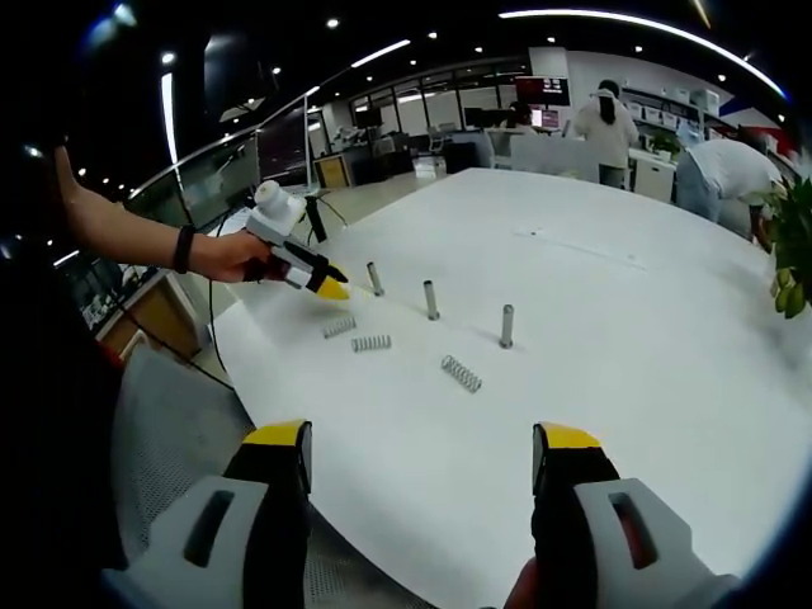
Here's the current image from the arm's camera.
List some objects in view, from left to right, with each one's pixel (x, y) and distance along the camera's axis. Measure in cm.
- black monitor: [281, 141], 52.6 cm
- metal spring: [348, 322], 38.7 cm
- black monitor: [372, 117], 434.4 cm
- metal spring: [379, 341], 34.8 cm
- metal cylindrical pin: [433, 314], 36.0 cm
- metal spring: [472, 382], 27.0 cm
- black monitor: [473, 117], 421.5 cm
- metal cylindrical pin: [508, 314], 27.5 cm

